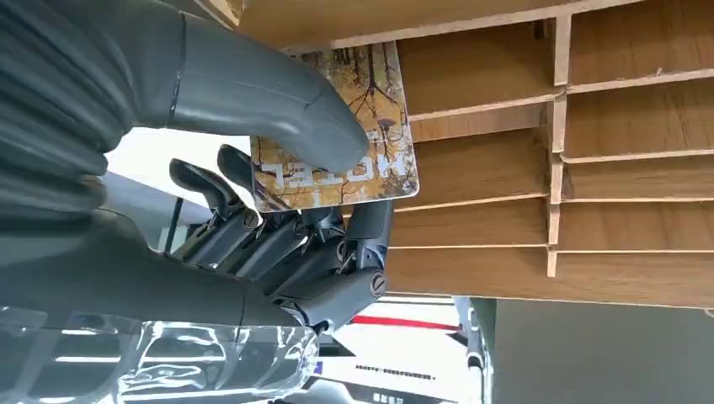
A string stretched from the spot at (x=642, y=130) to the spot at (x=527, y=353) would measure 0.22m.
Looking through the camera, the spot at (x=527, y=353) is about 0.29m away.
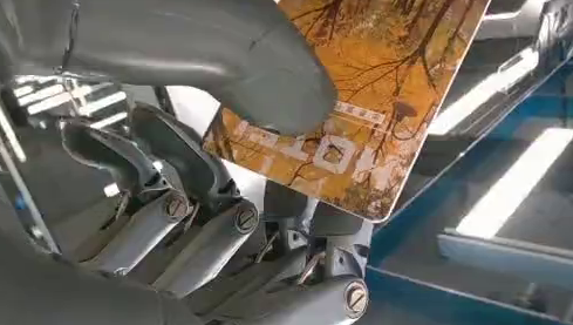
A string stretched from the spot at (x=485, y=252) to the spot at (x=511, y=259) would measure 0.12m.
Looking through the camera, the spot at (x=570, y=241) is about 2.38m away.
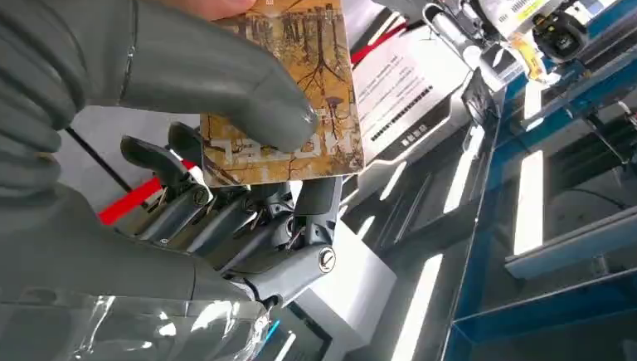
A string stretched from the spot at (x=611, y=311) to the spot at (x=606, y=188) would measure 0.99m.
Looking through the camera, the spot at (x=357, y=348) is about 3.22m away.
